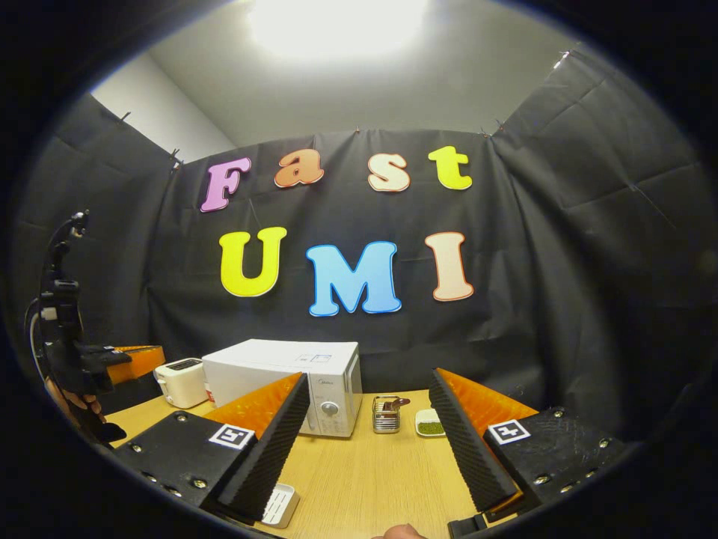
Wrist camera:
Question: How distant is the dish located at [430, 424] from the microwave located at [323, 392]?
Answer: I get 31.2 centimeters.

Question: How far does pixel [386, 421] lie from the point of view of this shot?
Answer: I'd estimate 50.0 centimeters.

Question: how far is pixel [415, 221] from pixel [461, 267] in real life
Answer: Roughly 27.7 centimeters.

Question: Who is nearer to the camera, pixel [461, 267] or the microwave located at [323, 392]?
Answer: The microwave located at [323, 392] is closer to the camera.

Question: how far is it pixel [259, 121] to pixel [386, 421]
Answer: They're about 279.2 centimeters apart.

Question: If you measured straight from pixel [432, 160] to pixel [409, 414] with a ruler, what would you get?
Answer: I get 114.3 centimeters.

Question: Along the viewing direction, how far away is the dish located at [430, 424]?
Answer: Roughly 49.7 centimeters from the viewpoint.

